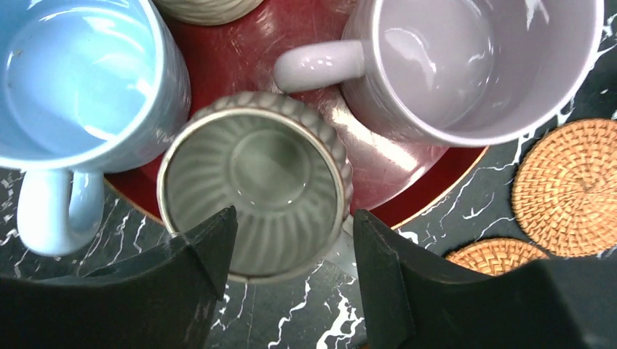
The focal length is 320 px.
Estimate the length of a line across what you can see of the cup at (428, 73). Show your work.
Physical size ≈ 12.8 cm
Edges: (274, 73), (587, 73)
Apparent size = 587 - 274 = 313 px
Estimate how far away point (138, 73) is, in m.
0.20
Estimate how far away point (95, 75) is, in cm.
19.8
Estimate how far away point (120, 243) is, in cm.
23.6
